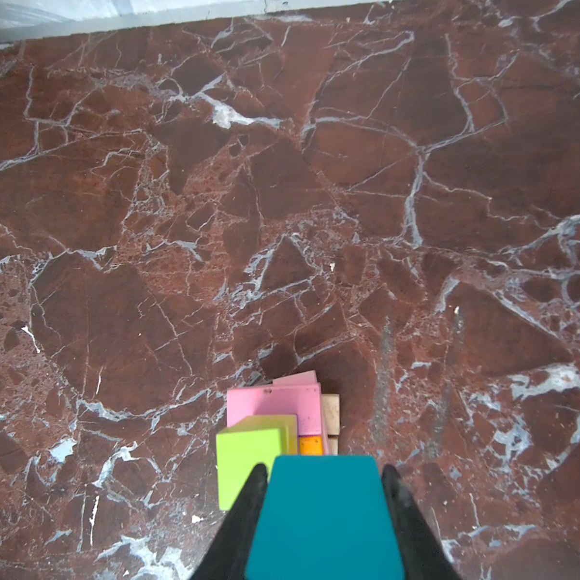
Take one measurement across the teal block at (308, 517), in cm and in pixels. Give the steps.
Real size ≈ 3.0 cm
Edges: (259, 517), (389, 517)
Size in the image = 389 - 259 = 130 px
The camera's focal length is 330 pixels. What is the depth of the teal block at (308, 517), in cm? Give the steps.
Distance = focal length * real size / size in the image = 330 * 3.0 / 130 = 7.6 cm
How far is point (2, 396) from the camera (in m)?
0.270
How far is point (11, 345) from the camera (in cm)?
27.7
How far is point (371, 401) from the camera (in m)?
0.248
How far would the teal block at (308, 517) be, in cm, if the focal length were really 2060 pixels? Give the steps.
Distance = focal length * real size / size in the image = 2060 * 3.0 / 130 = 47.5 cm
